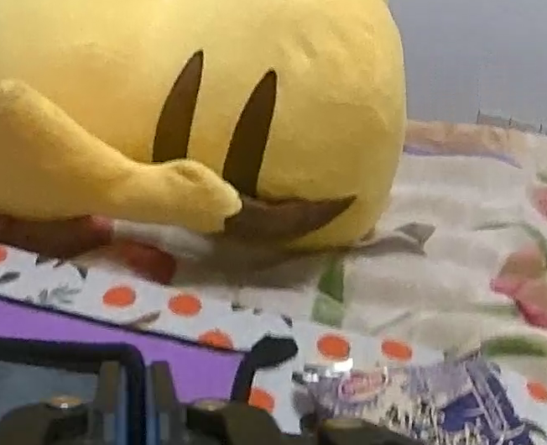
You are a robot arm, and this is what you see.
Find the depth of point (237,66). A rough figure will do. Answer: 428 millimetres
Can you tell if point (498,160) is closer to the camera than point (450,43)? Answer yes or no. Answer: Yes
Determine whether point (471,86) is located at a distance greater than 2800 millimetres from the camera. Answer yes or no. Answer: No
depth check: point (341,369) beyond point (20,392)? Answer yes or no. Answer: Yes
